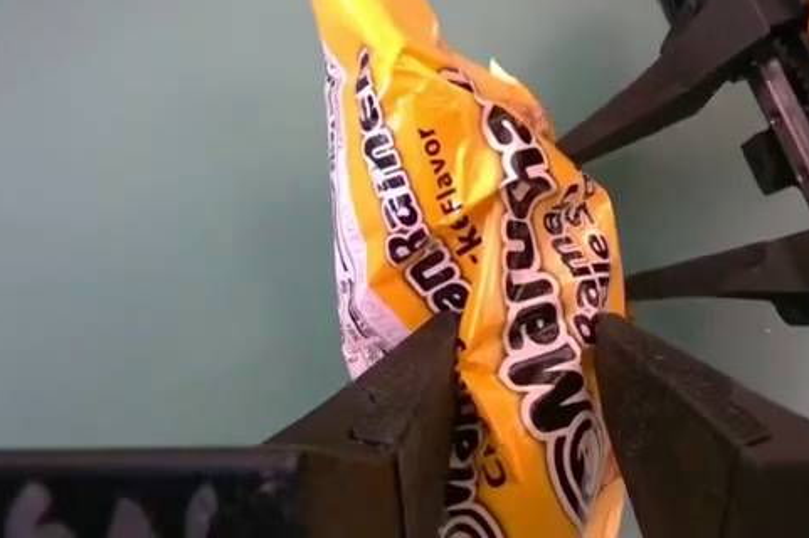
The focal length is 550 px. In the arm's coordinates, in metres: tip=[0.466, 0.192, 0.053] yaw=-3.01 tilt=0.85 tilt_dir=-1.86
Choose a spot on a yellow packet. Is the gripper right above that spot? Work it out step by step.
Yellow packet: at (475, 253)
Spot straight below the gripper: (529, 335)
Offset right in the image ≈ -0.014 m
Offset up in the image ≈ 0.014 m
Image right, in the arm's axes = (cos(yaw), sin(yaw)) = (cos(-3.01), sin(-3.01)) = (-0.991, -0.131)
Image up, in the arm's axes = (-sin(yaw), cos(yaw)) = (0.131, -0.991)
Move = offset right × image right + offset up × image up = -0.014 × (-0.991, -0.131) + 0.014 × (0.131, -0.991) = (0.016, -0.012) m
Goal = tip + move = (0.466, 0.192) + (0.016, -0.012) = (0.482, 0.180) m
Distance to move = √(0.016² + (-0.012)²) = 0.02000 m
Lined up (within 0.02 m)? 0.02000 ≥ 0.02, so no
